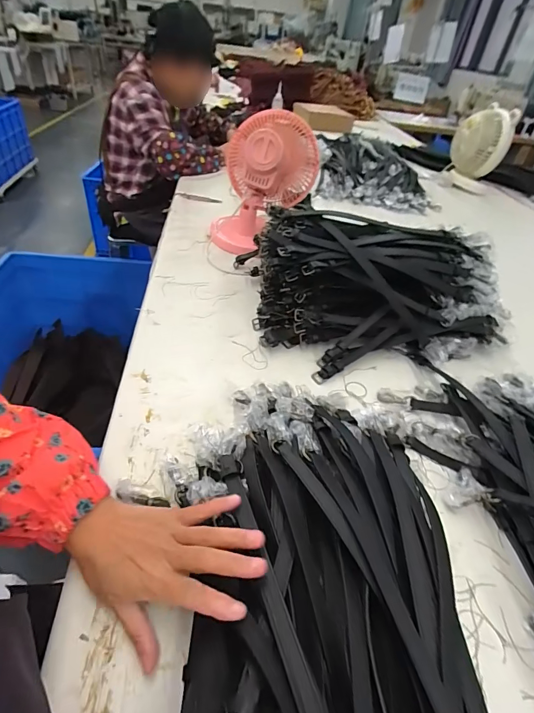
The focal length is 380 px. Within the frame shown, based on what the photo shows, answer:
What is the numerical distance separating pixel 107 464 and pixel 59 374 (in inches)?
39.58

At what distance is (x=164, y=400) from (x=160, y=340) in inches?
4.88

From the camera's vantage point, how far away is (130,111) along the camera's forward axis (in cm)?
106.4

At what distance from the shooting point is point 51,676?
0.286 meters

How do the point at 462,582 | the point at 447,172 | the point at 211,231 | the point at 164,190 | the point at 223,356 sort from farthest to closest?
the point at 447,172 > the point at 164,190 > the point at 211,231 > the point at 223,356 > the point at 462,582

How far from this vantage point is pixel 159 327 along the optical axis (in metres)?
0.613

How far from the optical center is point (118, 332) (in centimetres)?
143.7

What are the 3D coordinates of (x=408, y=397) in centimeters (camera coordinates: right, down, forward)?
(20.7, 6.1, 56.3)

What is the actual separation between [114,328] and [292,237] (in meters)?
1.013

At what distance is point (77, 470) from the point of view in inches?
13.45

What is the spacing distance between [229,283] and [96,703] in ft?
2.064

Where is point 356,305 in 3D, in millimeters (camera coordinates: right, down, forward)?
(151, -88, 649)

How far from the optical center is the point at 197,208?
99.4cm

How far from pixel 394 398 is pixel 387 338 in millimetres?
117

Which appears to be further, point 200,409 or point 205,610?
point 200,409

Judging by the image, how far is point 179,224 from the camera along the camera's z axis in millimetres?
922

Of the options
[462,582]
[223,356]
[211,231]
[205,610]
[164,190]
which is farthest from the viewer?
[164,190]

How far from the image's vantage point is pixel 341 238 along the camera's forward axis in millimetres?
642

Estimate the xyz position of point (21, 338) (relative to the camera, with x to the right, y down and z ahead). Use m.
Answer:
(-0.890, -0.067, 1.329)

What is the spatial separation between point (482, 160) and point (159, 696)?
1588 millimetres

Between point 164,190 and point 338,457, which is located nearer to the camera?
point 338,457

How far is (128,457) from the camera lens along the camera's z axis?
0.435 meters

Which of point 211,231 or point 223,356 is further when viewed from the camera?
point 211,231
